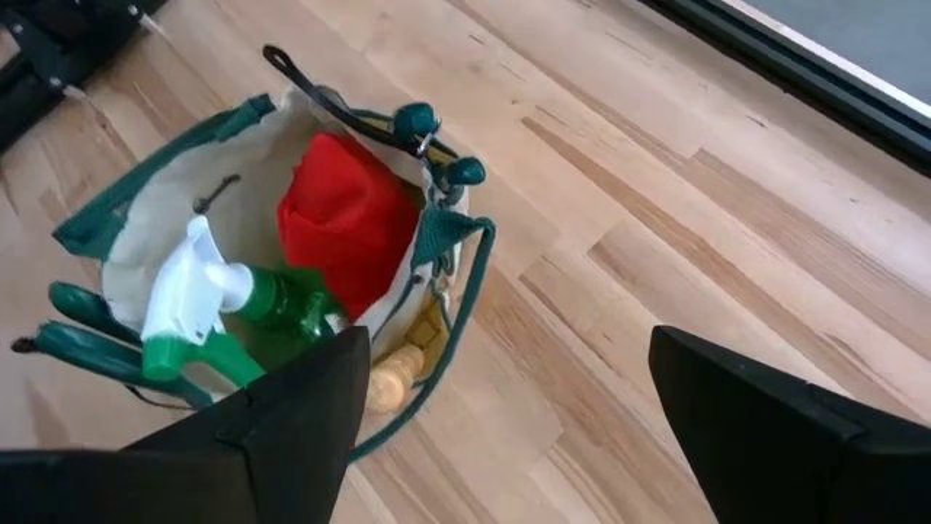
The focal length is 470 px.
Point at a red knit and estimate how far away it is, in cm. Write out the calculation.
Pixel: (346, 211)
Opposite edges: (303, 267), (389, 170)
Apparent span = √((389 - 303)² + (267 - 170)²) = 130 px
True span ≈ 6.3 cm
Depth = focal length · true span / apparent span = 470 · 6.3 / 130 = 22.8 cm
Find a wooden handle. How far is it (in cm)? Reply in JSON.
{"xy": [393, 376], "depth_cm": 17.1}
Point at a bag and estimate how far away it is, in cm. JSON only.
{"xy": [221, 168], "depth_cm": 27.3}
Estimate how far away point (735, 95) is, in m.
0.34
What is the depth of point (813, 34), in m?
0.34
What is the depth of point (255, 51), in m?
0.46
